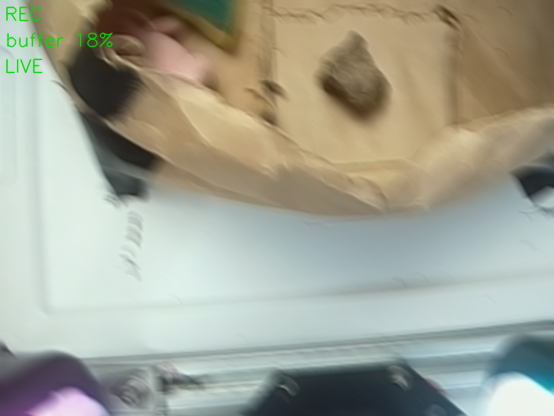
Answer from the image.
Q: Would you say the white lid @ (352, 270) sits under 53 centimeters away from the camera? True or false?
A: true
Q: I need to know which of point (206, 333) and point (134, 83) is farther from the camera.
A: point (206, 333)
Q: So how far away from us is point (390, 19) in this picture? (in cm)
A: 29 centimeters
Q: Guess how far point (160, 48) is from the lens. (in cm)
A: 27 centimeters
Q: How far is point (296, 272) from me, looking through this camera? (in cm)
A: 28 centimeters
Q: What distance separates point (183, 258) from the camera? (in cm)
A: 28 centimeters
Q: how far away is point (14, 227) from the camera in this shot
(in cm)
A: 29 centimeters
